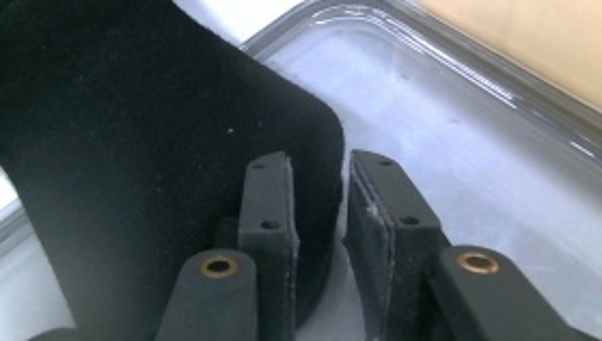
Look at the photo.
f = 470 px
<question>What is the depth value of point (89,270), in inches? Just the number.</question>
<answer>4.2</answer>
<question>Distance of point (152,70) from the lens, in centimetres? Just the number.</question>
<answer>14.6</answer>
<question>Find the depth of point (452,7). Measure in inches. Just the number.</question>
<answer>6.0</answer>
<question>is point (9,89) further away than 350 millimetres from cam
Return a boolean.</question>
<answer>false</answer>
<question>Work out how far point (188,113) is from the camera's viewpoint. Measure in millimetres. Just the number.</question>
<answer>133</answer>
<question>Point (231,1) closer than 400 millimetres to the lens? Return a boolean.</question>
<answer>true</answer>
